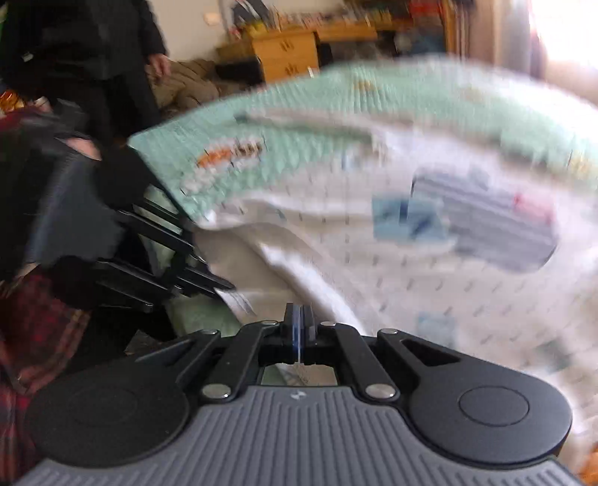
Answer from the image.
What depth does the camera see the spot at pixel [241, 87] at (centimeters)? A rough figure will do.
123
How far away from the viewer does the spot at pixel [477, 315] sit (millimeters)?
160
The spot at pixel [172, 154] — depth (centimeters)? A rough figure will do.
46
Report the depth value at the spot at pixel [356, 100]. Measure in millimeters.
570
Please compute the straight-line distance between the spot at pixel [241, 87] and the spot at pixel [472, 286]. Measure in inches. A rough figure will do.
55
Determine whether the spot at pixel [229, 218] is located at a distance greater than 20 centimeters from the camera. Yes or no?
yes
